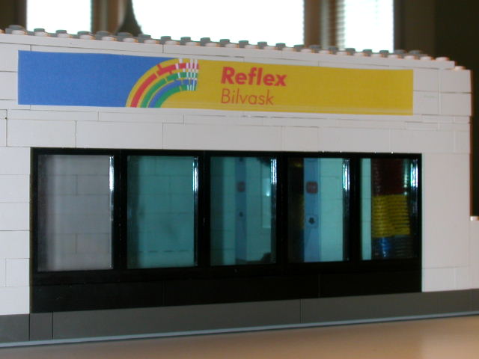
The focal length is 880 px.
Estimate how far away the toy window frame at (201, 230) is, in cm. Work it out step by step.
Edges: (31, 228), (420, 228)
Real size: about 15.0 cm
Apparent size = 420 - 31 = 389 px
Distance from the camera = focal length * real size / apparent size = 880 * 15.0 / 389 = 33.9 cm
